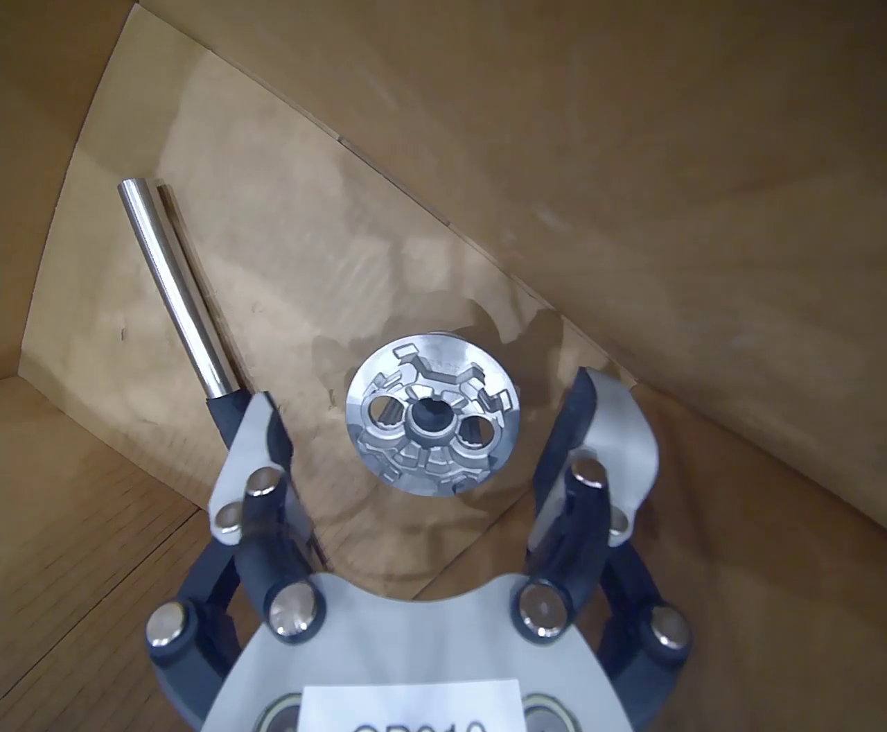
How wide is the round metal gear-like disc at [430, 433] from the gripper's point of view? My estimate is 5.7 centimeters.
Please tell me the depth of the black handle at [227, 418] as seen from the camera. Around 16.8 centimeters.
